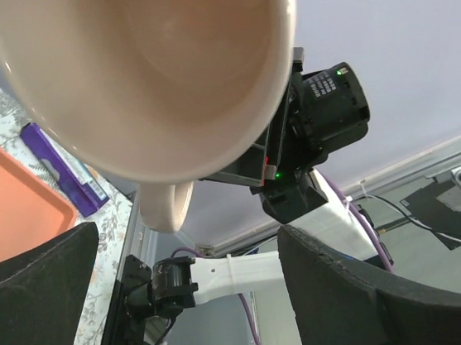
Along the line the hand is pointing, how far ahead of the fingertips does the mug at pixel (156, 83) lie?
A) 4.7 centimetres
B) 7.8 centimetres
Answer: A
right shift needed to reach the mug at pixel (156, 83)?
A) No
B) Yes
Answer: A
